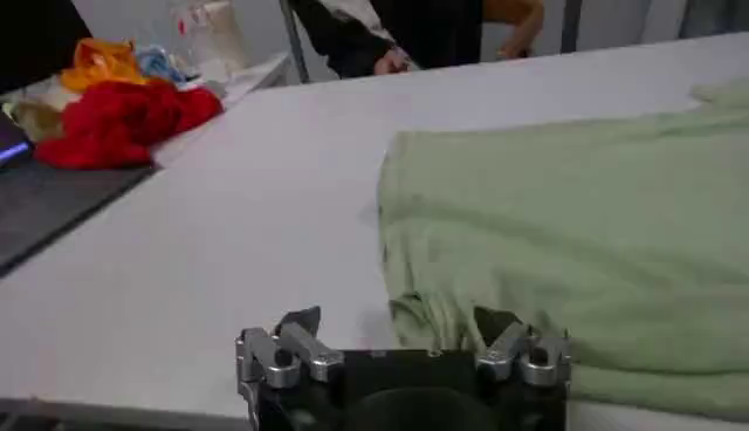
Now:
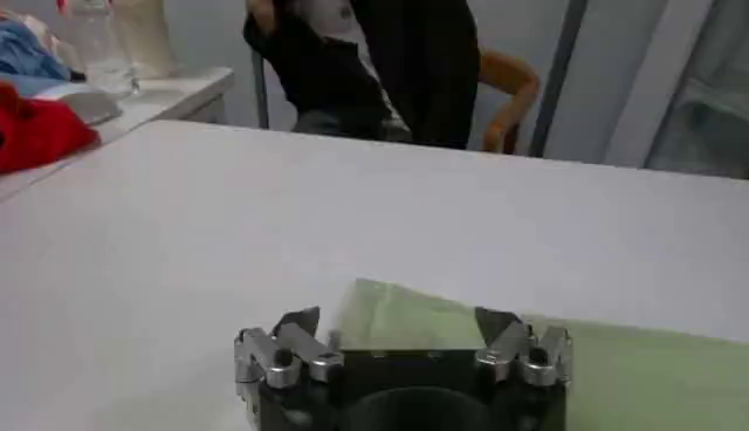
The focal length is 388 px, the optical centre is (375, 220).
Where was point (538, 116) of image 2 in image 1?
[562, 44]
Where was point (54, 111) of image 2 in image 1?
[198, 93]
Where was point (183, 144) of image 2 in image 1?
[275, 100]
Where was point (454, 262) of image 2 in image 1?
[451, 120]
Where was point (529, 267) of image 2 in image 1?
[498, 114]
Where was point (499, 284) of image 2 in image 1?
[477, 124]
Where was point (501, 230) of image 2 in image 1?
[483, 101]
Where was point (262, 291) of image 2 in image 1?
[345, 148]
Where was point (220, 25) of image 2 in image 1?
[262, 26]
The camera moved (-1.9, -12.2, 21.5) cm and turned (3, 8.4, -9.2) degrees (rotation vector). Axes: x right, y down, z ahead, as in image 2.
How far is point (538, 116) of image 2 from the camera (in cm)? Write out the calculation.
Same point in image 1: (562, 44)
Lens distortion: small
Corrected for the turn = (562, 44) rotated by (-3, -8.4, 9.2) degrees = (515, 103)
Disparity in x = 515 − 538 = -23 px
Pixels from centre = 515 − 375 = 140 px
Depth = (focal length × move right − pixels from centre × move ahead) / disparity = (388 × (-1.9) − 140 × 21.5) / (-23) = (-737.2 − 3010) / (-23) = -3747.2 / (-23) = 162.9 cm
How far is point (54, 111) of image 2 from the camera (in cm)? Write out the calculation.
Same point in image 1: (198, 93)
Lens distortion: small
Corrected for the turn = (198, 93) rotated by (-3, -8.4, 9.2) degrees = (151, 73)
Disparity in x = 151 − 54 = 97 px
Pixels from centre = 151 − 375 = -224 px
Depth = (focal length × move right − pixels from centre × move ahead) / disparity = (388 × (-1.9) − (-224) × 21.5) / 97 = (-737.2 − (-4816)) / 97 = 4078.8 / 97 = 42.0 cm
